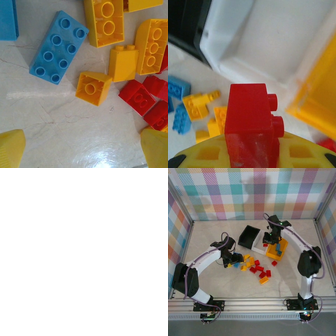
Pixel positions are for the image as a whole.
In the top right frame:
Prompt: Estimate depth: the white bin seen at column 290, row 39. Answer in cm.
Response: 20.2 cm

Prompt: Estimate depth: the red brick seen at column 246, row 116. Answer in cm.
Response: 6.6 cm

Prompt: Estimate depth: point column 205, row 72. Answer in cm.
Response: 26.9 cm

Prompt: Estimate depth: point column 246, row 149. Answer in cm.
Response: 6.4 cm

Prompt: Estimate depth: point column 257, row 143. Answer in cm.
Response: 6.3 cm

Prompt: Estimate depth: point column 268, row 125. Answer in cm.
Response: 6.2 cm

